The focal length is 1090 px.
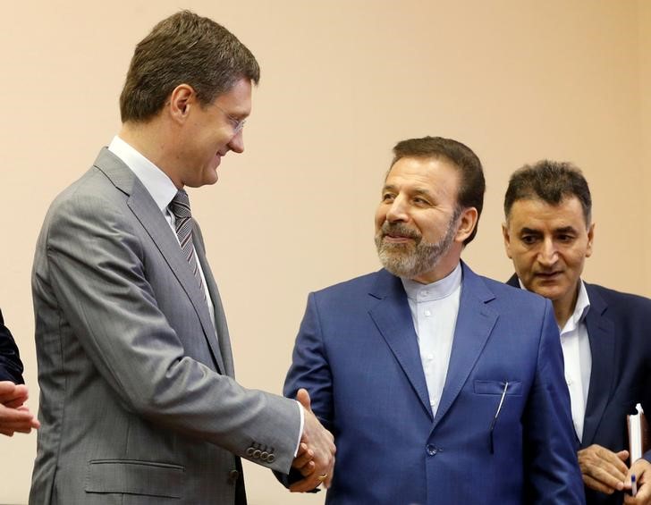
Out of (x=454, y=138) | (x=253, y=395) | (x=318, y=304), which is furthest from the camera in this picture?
(x=454, y=138)

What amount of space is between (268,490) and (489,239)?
1.53 m

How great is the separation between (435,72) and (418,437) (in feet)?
8.41

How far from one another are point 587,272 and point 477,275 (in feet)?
7.64

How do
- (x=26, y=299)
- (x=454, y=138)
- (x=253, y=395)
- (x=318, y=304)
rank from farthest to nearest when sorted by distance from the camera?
1. (x=454, y=138)
2. (x=26, y=299)
3. (x=318, y=304)
4. (x=253, y=395)

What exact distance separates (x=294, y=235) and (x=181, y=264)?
2.12 m

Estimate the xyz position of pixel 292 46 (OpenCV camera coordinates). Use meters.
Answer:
(-0.14, -0.87, 4.56)

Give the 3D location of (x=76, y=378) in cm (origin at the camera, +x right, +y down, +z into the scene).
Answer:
(-52, 26, 227)

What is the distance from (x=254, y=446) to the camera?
2.27m

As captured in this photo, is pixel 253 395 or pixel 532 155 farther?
pixel 532 155

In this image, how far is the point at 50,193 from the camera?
13.2ft

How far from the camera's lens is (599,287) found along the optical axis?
3.47 m

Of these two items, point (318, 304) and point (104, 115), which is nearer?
point (318, 304)

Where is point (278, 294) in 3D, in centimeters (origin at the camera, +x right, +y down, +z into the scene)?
(-19, 17, 446)

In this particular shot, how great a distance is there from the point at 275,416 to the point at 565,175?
5.22 ft

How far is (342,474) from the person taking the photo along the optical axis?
9.00 ft

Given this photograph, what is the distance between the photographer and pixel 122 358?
218 cm

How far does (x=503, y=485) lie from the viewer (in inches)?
107

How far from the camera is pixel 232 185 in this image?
439 cm

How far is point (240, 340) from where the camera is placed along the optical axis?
4379mm

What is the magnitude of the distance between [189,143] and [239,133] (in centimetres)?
16

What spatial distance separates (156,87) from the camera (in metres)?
2.45

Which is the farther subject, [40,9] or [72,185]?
[40,9]
